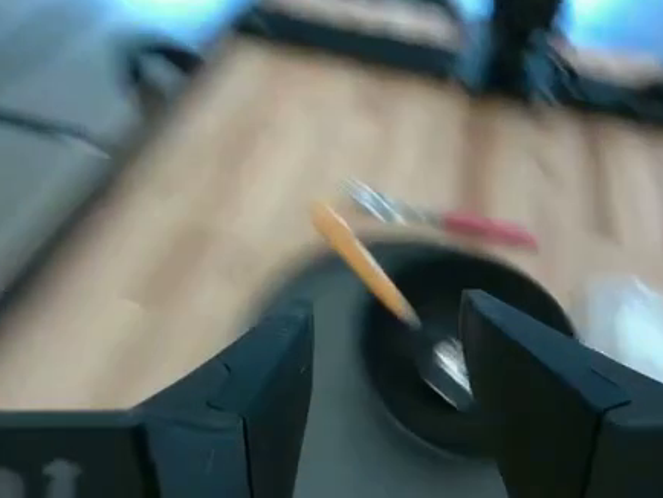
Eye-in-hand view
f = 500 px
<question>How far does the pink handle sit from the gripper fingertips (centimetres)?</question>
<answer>Measured from the fingertips, the pink handle is 39.2cm away.</answer>
